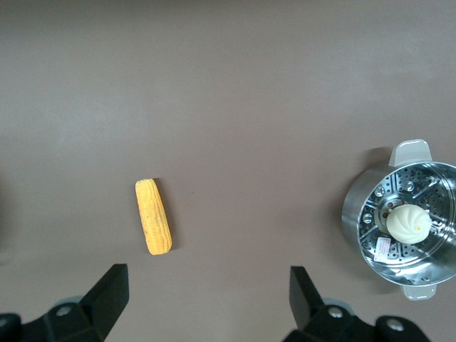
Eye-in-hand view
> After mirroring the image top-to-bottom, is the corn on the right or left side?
left
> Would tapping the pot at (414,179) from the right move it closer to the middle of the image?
yes
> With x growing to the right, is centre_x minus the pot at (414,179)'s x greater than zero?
no
